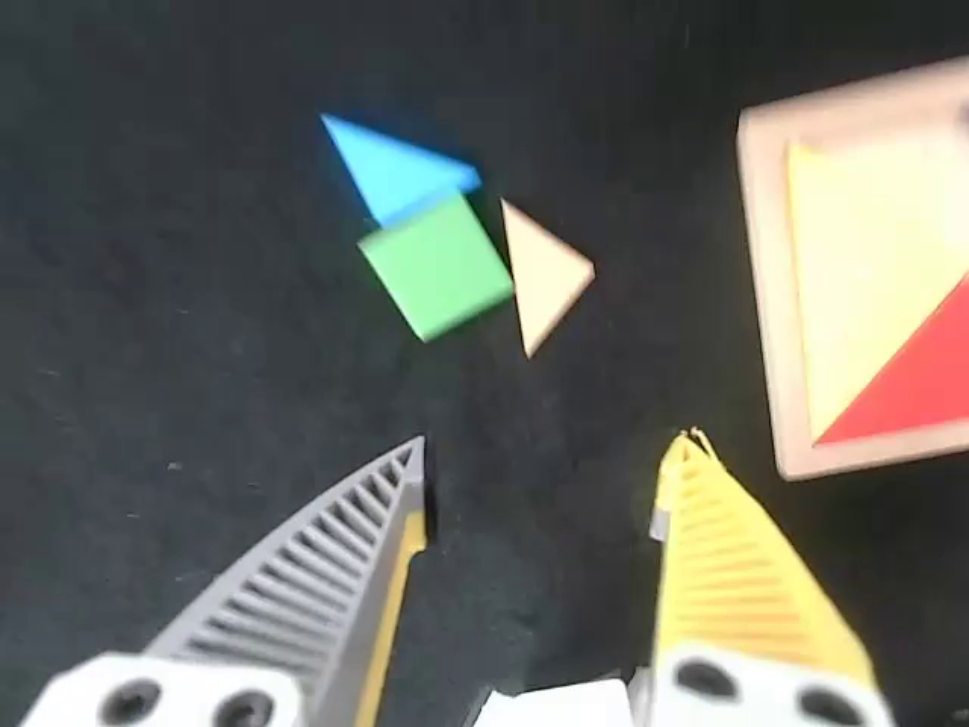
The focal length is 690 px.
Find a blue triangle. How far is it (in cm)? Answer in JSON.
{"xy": [397, 164], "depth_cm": 19.6}
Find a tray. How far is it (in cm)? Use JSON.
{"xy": [765, 303], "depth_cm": 21.1}
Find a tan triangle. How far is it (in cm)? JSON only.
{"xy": [544, 280], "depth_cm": 21.0}
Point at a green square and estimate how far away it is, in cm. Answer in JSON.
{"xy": [439, 265], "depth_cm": 20.4}
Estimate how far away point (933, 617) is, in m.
0.255
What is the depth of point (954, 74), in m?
0.190
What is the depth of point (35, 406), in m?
0.234
